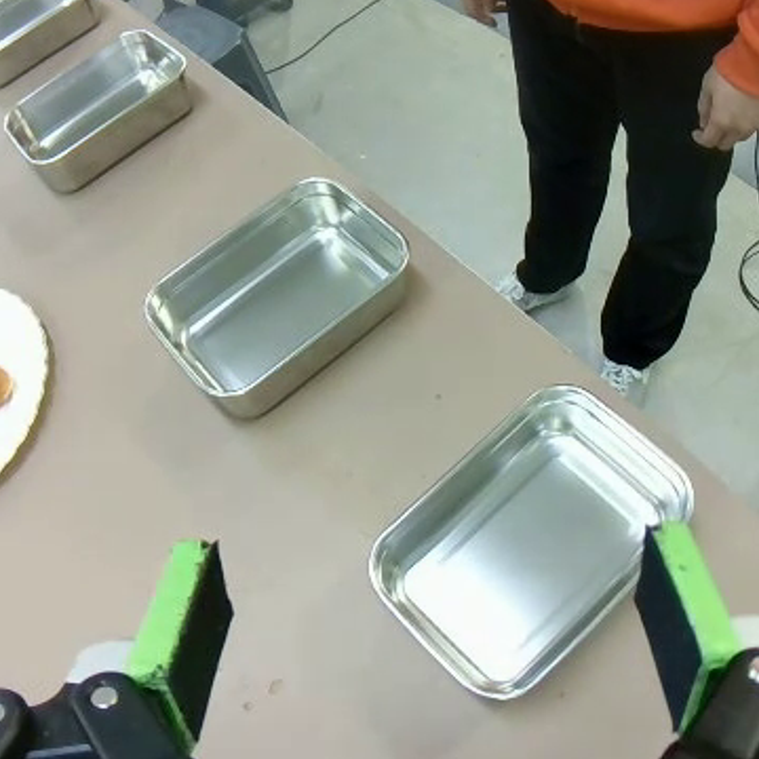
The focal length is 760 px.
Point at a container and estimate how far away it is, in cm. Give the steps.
Location: (515, 553)
Edge pixels: (424, 645), (637, 432)
Span in the image = √((637 - 424)² + (645 - 432)²) = 301 px
True span ≈ 18.4 cm
Depth = focal length × true span / span in the image = 760 × 18.4 / 301 = 46.5 cm
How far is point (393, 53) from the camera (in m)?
2.12
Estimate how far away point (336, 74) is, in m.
2.10
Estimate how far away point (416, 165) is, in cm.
188.0
